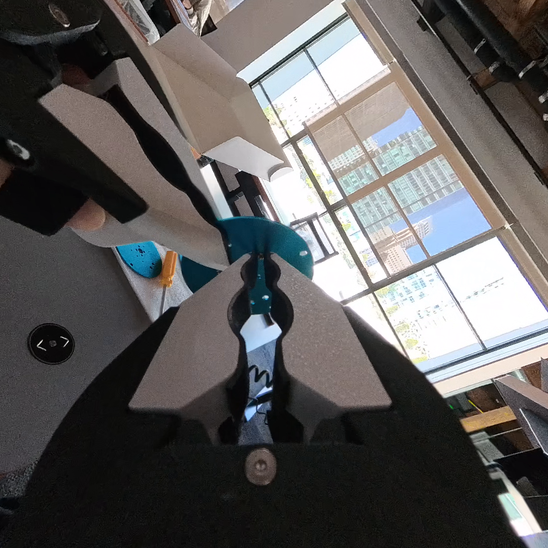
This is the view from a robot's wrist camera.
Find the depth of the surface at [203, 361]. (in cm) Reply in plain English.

About 7.4 centimetres.

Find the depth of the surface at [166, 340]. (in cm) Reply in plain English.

About 8.1 centimetres.

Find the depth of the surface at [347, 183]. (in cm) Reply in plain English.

About 380.0 centimetres.

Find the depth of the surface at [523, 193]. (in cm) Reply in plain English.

About 297.6 centimetres.

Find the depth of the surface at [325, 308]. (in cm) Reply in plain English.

About 9.5 centimetres.

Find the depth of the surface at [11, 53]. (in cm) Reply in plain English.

About 7.1 centimetres.

